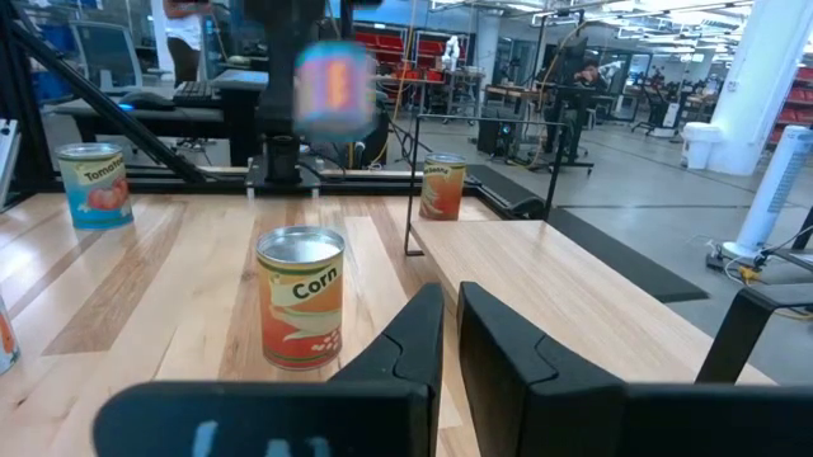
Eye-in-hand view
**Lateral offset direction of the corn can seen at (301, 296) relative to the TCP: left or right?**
left

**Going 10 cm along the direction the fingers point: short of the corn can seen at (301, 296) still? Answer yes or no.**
Yes

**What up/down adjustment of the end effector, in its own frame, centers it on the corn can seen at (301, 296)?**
Down: 9.6 cm

